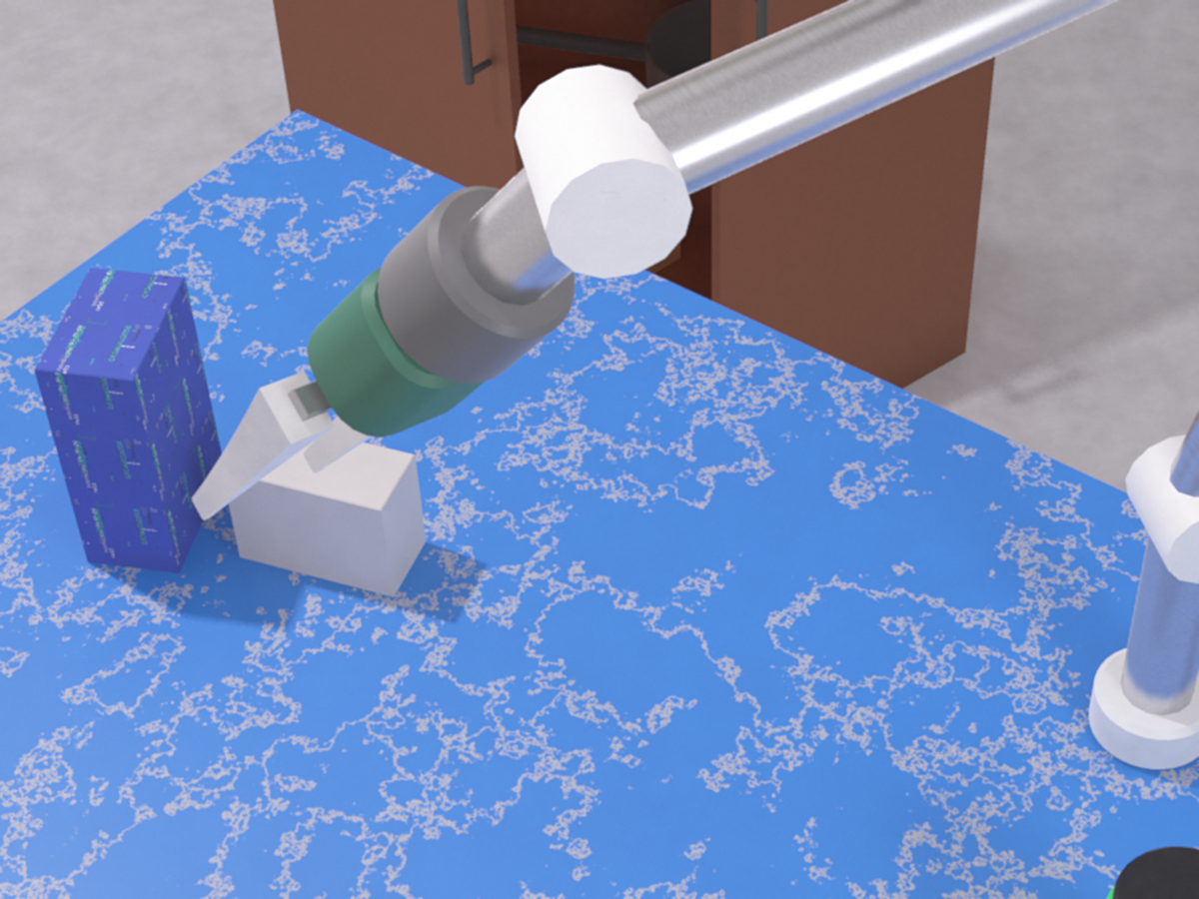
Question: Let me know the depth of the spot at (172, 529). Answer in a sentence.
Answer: The distance between the camera and the spot at (172, 529) comes out to 146 cm.

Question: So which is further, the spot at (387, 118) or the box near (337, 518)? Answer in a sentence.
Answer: Of the spot at (387, 118) and the box near (337, 518), the one with the larger depth is the spot at (387, 118).

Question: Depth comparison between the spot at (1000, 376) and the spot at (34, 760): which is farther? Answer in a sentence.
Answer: Comparing the spot at (34, 760) and the spot at (1000, 376), the more distant object is the spot at (1000, 376).

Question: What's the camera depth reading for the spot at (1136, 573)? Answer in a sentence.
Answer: From the lens, the spot at (1136, 573) is about 146 cm away.

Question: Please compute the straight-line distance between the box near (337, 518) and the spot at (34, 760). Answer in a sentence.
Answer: Measured in 3D, the distance from the box near (337, 518) to the spot at (34, 760) is 23 cm.

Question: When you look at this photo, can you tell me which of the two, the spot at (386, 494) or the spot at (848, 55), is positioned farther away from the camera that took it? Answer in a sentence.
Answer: Of the pair the spot at (386, 494) and the spot at (848, 55), the one farther out is the spot at (386, 494).

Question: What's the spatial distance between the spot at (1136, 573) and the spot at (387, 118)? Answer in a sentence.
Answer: The distance from the spot at (1136, 573) to the spot at (387, 118) is 137 cm.

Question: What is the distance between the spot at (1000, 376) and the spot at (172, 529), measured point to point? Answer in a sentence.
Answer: A straight line from the spot at (1000, 376) to the spot at (172, 529) would be 165 cm long.

